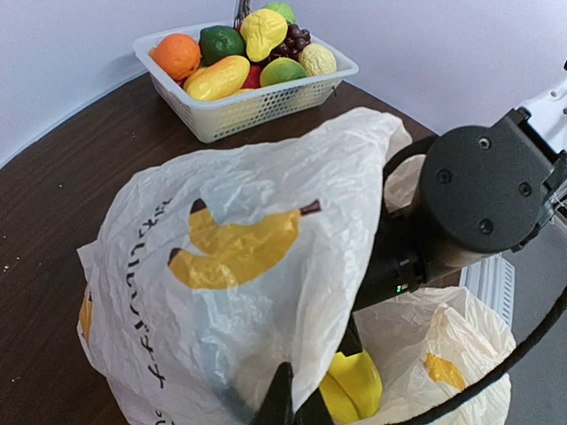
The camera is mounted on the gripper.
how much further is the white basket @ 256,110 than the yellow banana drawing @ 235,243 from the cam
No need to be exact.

321 millimeters

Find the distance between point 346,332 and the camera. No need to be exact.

170 millimeters

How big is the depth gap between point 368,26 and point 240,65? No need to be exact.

214 millimeters

